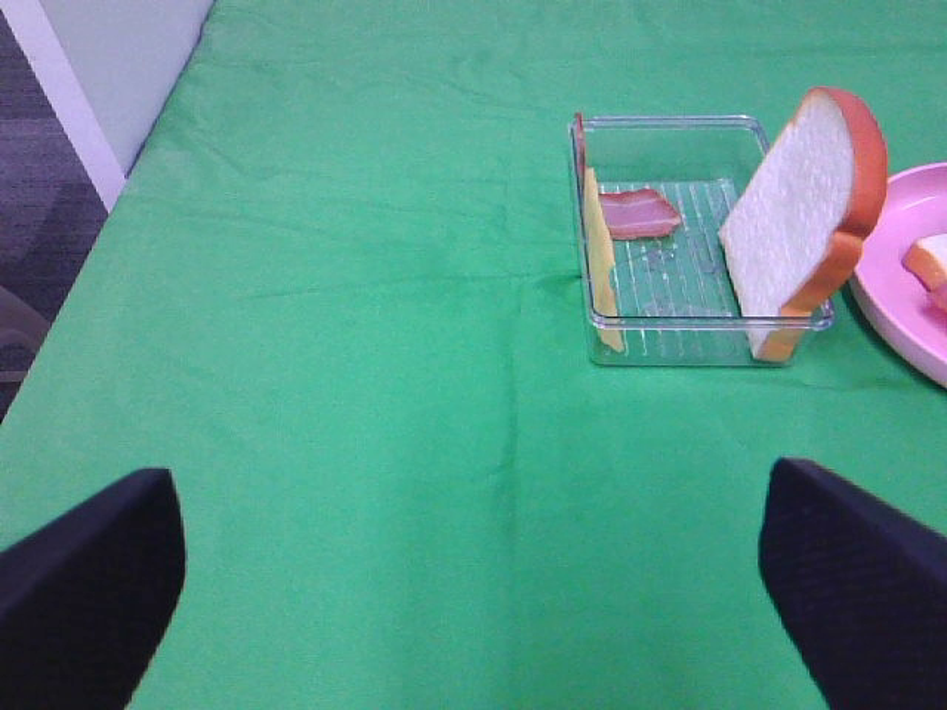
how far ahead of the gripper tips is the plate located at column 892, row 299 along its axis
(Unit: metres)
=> around 0.329 m
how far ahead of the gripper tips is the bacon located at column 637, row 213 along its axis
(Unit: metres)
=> around 0.408 m
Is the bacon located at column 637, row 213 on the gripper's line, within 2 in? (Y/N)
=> N
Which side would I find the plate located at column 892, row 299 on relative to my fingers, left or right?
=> right
